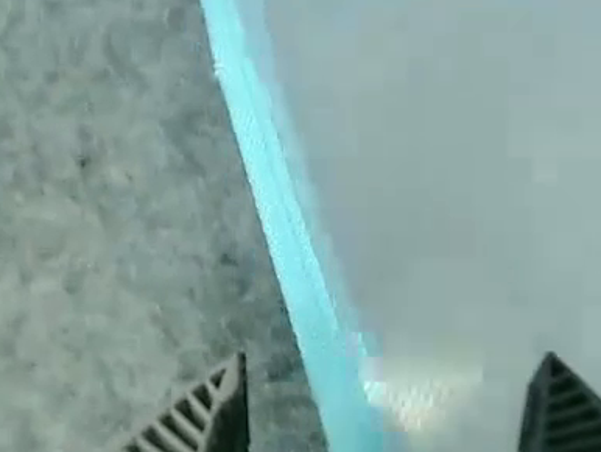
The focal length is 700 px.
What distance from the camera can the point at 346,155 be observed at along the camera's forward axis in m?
0.178

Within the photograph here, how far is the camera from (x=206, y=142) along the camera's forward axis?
0.671 feet

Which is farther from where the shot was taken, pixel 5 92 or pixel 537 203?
pixel 5 92

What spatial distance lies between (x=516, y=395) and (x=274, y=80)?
0.326 feet

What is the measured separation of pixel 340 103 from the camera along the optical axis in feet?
0.606

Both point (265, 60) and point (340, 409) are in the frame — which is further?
point (265, 60)

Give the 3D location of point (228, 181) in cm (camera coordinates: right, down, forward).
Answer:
(-2.0, -1.2, 19.9)

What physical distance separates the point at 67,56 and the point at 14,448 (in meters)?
0.114

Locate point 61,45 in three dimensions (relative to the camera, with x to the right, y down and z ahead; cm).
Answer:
(-7.1, -5.3, 22.1)

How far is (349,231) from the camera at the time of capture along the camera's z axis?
168 millimetres

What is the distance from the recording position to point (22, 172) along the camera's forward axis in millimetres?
208

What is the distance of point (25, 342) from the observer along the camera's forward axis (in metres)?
0.190

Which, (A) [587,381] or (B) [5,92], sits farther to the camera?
(B) [5,92]

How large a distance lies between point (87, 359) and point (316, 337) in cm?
7.1

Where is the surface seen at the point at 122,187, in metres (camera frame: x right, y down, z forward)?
(-0.050, -0.011, 0.202)

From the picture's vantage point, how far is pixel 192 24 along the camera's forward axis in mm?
218

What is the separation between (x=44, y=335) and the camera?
0.190m

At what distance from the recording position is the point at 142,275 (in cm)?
19.2

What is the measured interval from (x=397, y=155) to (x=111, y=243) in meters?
0.082

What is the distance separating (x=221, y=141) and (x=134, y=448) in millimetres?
117

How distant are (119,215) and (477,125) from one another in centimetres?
10.0
